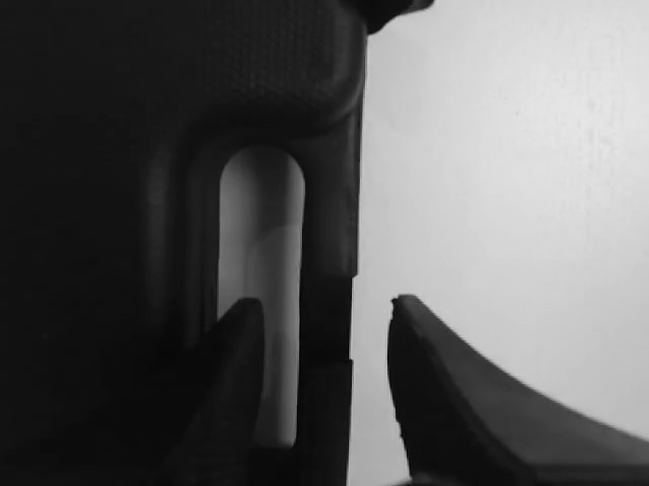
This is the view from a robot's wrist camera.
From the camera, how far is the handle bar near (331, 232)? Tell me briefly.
Roughly 0.105 m.
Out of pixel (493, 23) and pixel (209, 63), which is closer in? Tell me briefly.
I'd say pixel (209, 63).
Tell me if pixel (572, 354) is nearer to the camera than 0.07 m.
No
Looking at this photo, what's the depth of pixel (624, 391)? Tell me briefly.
Its depth is about 0.168 m.
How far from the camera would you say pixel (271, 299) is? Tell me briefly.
Around 0.158 m.
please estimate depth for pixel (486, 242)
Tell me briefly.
It's roughly 0.160 m from the lens.
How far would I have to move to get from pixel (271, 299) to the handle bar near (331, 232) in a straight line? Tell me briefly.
Looks like 0.061 m.
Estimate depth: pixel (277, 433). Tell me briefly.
Pixel (277, 433) sits about 0.162 m away.
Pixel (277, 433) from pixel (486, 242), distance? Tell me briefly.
~0.091 m
